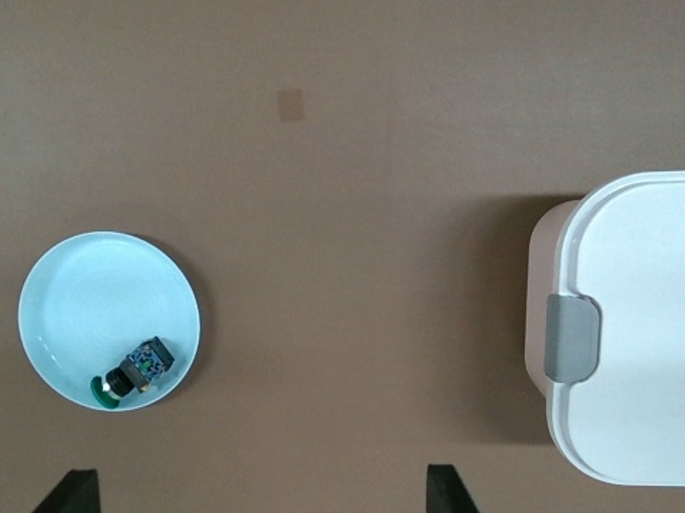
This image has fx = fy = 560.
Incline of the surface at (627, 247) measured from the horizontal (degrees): 1
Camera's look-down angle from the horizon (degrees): 83
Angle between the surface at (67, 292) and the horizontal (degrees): 1
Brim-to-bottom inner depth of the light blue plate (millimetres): 15
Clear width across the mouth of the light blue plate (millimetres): 175
